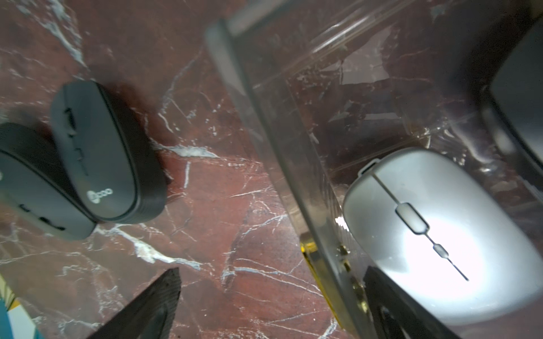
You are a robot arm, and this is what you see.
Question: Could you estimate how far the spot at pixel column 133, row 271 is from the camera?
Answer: 19.3cm

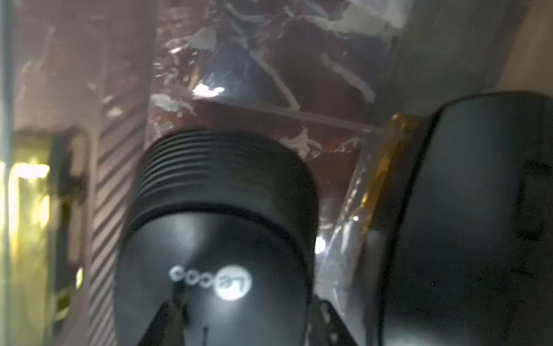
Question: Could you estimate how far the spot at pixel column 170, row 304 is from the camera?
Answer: 9.3cm

